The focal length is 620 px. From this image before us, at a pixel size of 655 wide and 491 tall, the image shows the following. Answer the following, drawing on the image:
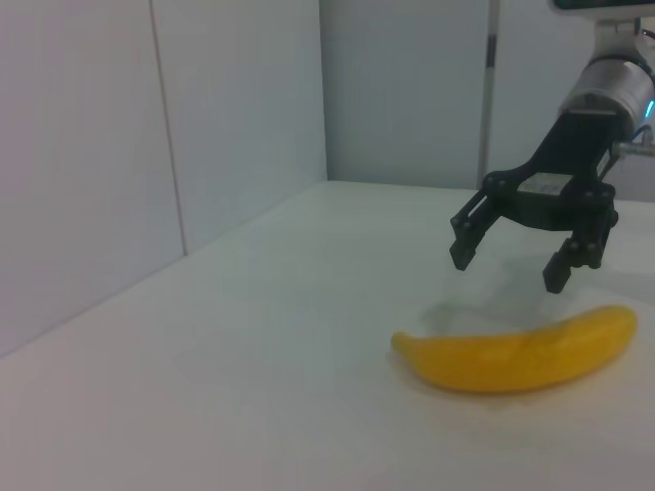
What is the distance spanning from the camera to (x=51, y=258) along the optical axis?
0.502 m

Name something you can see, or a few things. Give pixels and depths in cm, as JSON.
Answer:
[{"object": "fruit", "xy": [517, 353], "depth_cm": 39.9}]

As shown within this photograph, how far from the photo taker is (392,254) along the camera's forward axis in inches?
25.21

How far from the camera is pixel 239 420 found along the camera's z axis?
1.276 ft

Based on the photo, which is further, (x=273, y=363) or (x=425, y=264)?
(x=425, y=264)

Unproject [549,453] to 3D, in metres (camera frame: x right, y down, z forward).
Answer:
(0.127, 0.114, 0.350)

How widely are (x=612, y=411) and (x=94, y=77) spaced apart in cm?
45.4

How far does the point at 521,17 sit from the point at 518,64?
55 millimetres

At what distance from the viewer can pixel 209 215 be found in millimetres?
683

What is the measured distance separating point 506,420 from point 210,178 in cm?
41.8

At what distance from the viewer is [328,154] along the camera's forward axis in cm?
94.1

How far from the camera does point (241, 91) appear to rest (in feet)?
2.313

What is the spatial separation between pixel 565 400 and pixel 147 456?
256mm

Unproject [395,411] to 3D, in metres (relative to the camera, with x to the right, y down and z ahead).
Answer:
(0.047, 0.102, 0.390)

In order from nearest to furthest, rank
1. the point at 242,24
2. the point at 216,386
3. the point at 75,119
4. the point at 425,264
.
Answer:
the point at 216,386 < the point at 75,119 < the point at 425,264 < the point at 242,24

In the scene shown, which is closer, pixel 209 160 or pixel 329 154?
pixel 209 160

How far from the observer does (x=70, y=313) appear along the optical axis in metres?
0.528

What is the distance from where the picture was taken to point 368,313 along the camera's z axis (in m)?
0.517
